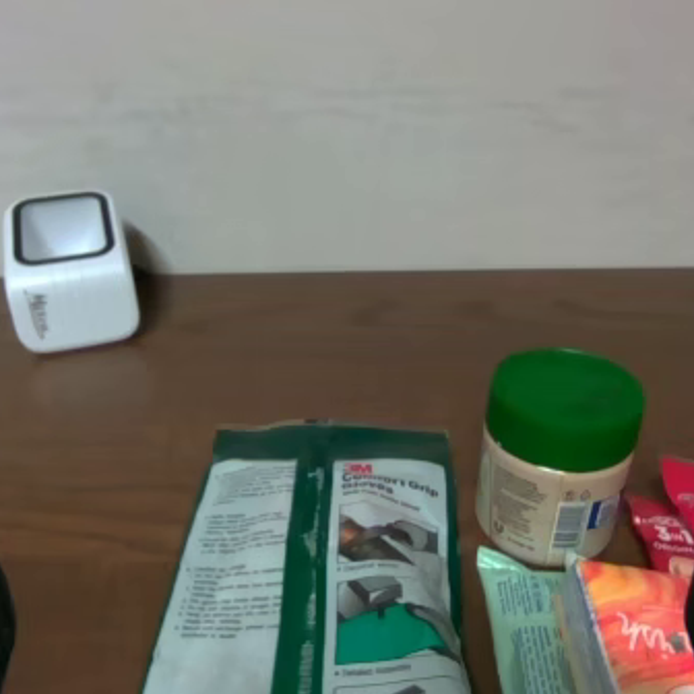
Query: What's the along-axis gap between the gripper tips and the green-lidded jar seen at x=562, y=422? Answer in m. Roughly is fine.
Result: ~0.17 metres
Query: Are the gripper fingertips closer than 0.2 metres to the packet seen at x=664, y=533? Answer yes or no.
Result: no
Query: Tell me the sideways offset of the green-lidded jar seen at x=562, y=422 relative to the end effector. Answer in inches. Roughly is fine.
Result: 4 inches to the right
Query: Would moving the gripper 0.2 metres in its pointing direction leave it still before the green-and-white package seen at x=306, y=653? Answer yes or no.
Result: no
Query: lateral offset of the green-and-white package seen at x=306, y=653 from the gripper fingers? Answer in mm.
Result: 13 millimetres to the left
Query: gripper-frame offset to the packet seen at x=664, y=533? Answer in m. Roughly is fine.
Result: 0.15 metres to the right, 0.13 metres down, 0.18 metres forward
